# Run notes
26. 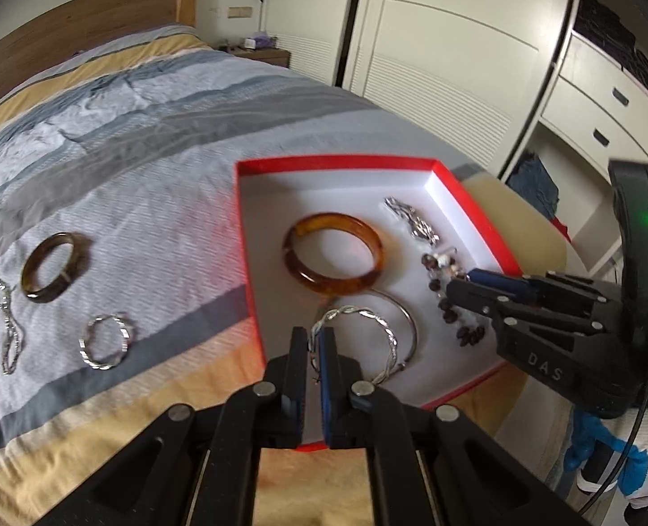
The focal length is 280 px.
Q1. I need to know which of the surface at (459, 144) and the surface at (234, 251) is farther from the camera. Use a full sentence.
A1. When the surface at (459, 144) and the surface at (234, 251) are compared by camera distance, the farther is the surface at (459, 144).

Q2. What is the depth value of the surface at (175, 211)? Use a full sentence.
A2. The depth at the surface at (175, 211) is 20.4 cm.

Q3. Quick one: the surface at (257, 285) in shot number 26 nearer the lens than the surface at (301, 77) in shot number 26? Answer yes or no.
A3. Yes.

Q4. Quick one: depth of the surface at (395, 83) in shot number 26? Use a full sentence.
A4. The surface at (395, 83) in shot number 26 is at a depth of 99.4 cm.

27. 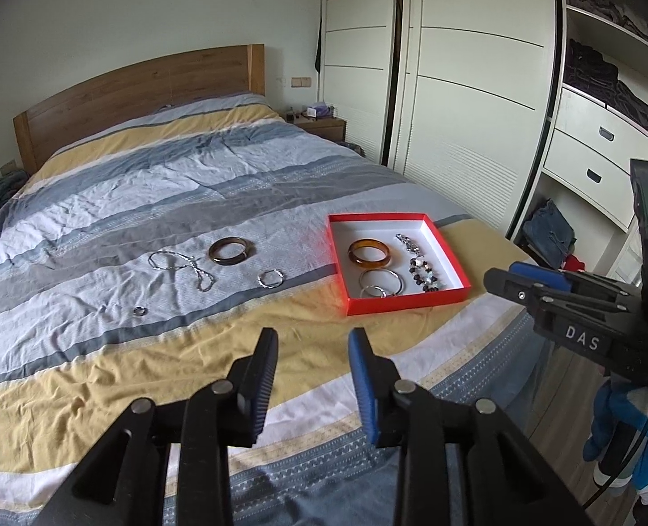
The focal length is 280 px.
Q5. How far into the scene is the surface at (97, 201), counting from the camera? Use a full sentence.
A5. Looking through the camera, the surface at (97, 201) is about 63.8 cm away.

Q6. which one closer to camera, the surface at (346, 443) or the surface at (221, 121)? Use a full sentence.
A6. Comparing how far the surface at (346, 443) and the surface at (221, 121) are from the camera, the nearer is the surface at (346, 443).

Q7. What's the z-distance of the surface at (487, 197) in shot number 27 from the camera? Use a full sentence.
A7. The z-distance from the camera to the surface at (487, 197) in shot number 27 is 112.4 cm.

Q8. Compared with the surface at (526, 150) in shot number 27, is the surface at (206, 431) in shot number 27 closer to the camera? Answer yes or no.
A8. Yes.

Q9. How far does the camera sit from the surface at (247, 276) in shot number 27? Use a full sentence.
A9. The distance between the lens and the surface at (247, 276) in shot number 27 is 42.6 cm.

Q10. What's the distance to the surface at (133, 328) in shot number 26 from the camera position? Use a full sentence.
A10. In camera coordinates, the surface at (133, 328) in shot number 26 has a depth of 14.2 cm.

